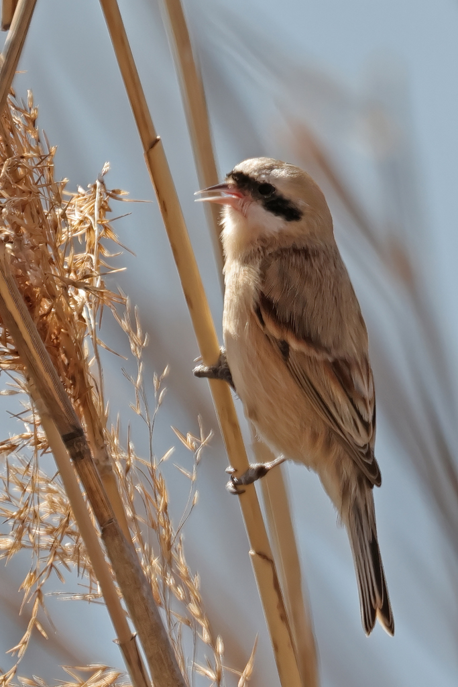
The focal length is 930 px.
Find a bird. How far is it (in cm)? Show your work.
Pixel: (301, 349)
Endpoints: (249, 161), (373, 628)
Apparent size = √((373 − 249)² + (628 − 161)²) = 483 px
Actual size ≈ 11.0 cm
Depth = focal length × actual size / apparent size = 930 × 11.0 / 483 = 21.2 cm
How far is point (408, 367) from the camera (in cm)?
21.5
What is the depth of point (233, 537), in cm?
23.4
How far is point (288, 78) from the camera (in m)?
0.221
